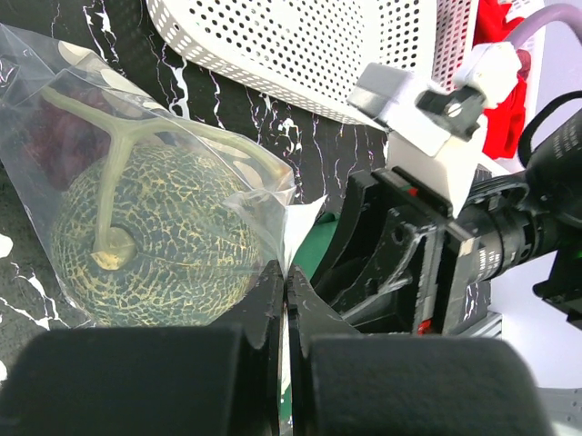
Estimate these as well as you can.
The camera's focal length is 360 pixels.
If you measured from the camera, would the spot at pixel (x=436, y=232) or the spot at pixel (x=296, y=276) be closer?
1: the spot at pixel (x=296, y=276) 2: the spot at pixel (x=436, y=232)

1: the spot at pixel (x=296, y=276)

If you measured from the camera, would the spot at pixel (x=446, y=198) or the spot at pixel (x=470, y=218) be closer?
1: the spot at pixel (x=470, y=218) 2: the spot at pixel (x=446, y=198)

2: the spot at pixel (x=446, y=198)

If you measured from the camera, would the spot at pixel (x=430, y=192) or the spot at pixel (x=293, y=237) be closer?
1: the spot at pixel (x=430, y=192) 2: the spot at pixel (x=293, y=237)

2: the spot at pixel (x=293, y=237)

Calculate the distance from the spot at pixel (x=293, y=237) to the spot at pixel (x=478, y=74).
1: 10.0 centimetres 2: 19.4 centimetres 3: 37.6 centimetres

1: 10.0 centimetres

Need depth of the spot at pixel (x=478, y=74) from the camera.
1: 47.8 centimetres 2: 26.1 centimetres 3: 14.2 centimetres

3: 14.2 centimetres

